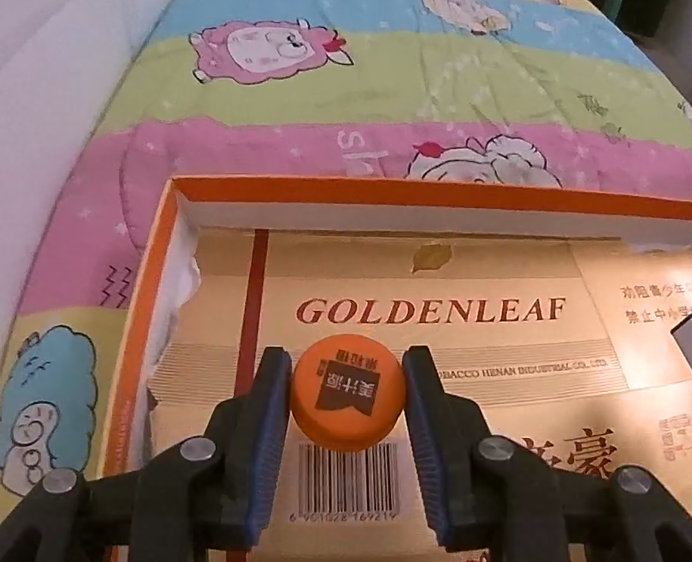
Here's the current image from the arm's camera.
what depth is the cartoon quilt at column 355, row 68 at 11.6 inches
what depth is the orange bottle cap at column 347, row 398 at 4.4 inches
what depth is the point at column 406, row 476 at 5.7 inches
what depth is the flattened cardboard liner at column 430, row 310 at 7.3 inches
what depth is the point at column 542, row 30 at 14.6 inches
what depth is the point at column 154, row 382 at 6.0 inches
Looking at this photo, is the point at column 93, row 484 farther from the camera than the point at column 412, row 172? nope
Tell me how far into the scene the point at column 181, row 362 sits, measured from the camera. 6.4 inches
